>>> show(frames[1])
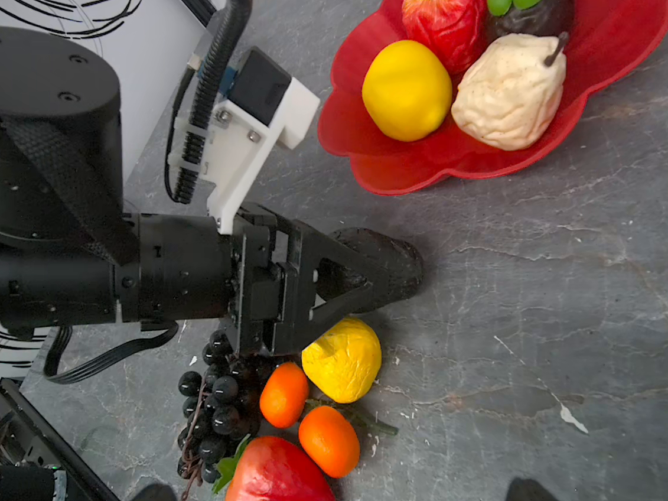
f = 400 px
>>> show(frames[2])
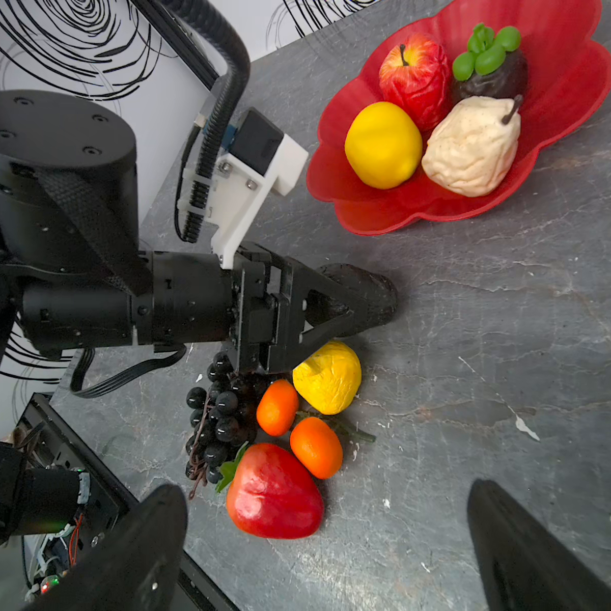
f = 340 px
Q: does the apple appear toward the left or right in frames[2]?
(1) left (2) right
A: (2)
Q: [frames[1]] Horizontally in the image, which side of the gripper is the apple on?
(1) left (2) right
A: (2)
